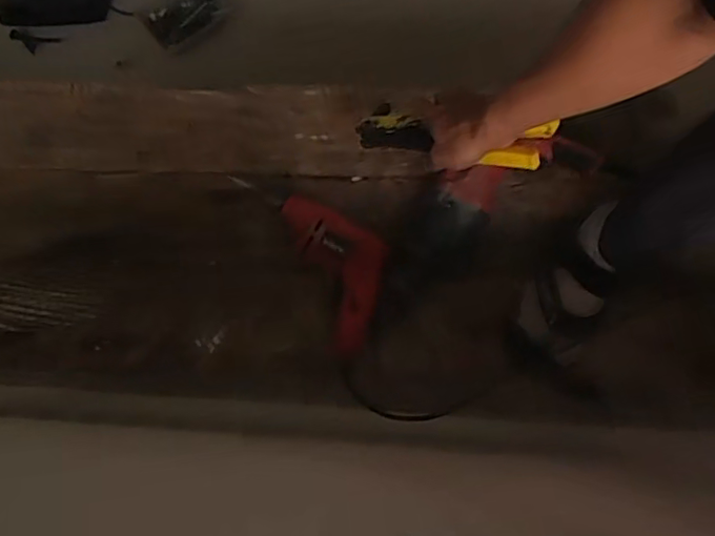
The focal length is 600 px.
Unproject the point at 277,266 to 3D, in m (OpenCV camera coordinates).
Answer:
(-0.118, -0.002, 0.874)

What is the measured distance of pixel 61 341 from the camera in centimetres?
83.7

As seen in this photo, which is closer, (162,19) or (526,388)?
(526,388)

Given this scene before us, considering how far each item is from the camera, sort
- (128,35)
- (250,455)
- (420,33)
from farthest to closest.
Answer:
(420,33) → (128,35) → (250,455)

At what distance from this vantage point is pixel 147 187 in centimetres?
88.9

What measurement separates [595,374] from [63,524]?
2.206ft

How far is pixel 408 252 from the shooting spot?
0.806 m

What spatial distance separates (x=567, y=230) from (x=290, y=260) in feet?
1.275

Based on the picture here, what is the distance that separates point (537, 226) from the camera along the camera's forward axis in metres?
0.831

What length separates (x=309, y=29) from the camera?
1.728 m

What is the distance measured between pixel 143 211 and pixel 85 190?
9.5 centimetres

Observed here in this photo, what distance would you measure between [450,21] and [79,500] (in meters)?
1.790

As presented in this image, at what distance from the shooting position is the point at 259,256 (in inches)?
34.52

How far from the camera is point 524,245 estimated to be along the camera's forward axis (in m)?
0.817

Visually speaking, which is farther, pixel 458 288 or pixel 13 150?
pixel 13 150

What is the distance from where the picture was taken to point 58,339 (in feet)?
2.745

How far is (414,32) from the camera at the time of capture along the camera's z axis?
1.877m

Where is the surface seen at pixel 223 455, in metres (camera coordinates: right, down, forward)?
(-0.164, 0.229, 0.723)

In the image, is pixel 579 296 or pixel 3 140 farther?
pixel 3 140

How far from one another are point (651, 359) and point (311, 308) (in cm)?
47.6

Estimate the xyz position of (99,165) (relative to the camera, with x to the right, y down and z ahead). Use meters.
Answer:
(-0.391, -0.155, 0.892)

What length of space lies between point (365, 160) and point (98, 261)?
16.65 inches

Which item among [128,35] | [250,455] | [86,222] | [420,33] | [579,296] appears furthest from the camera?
[420,33]
